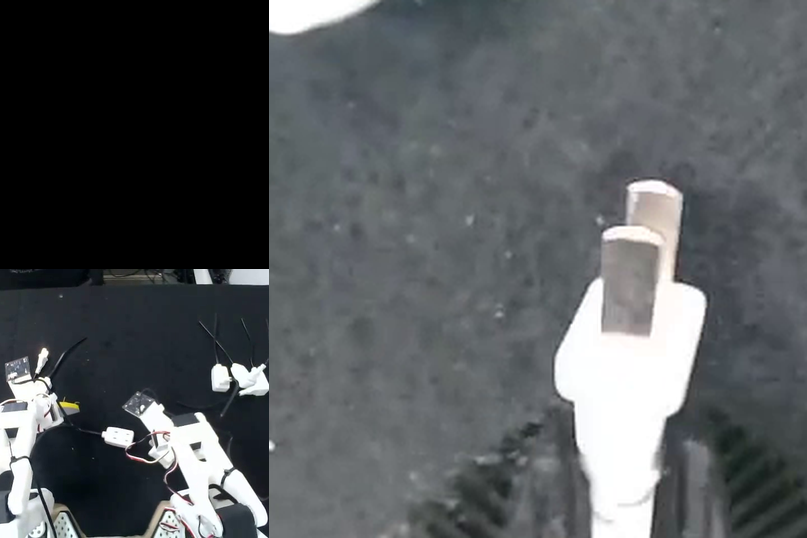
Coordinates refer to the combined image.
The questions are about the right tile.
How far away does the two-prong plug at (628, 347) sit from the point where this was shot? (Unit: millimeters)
106 mm
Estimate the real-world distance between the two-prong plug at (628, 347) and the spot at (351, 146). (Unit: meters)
0.040 m
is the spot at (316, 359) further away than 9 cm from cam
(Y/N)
Y
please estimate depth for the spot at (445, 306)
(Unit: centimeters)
12.0 cm
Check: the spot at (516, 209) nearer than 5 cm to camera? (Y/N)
N
